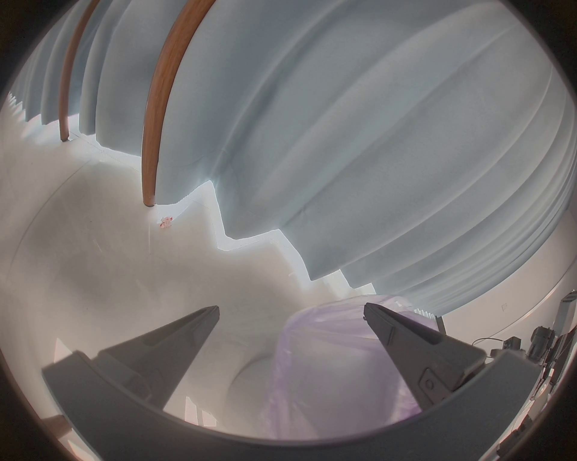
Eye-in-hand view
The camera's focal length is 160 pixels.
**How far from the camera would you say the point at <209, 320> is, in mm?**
78 mm

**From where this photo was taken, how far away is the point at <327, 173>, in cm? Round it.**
24 cm

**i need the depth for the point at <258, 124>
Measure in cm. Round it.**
21 cm

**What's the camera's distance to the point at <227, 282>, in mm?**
269 mm

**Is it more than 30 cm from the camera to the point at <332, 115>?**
no

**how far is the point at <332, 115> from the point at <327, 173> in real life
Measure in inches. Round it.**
5 in

